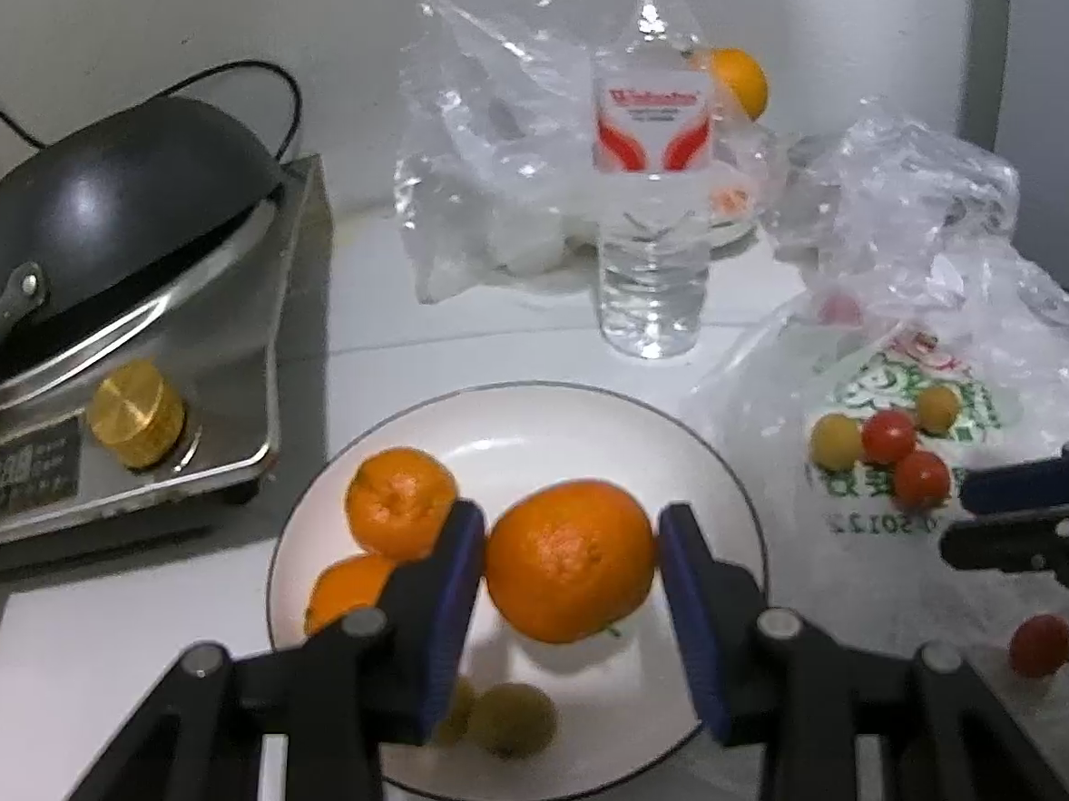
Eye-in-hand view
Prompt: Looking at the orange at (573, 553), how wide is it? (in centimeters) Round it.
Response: ~4 centimeters

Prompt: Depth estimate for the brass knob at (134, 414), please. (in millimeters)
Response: ~158 millimeters

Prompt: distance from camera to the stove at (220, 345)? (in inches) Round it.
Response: ~8 inches

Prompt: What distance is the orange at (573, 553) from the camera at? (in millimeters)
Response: ~109 millimeters

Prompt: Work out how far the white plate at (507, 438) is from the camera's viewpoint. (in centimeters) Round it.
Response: ~25 centimeters

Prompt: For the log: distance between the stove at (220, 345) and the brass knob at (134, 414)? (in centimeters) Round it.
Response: ~6 centimeters

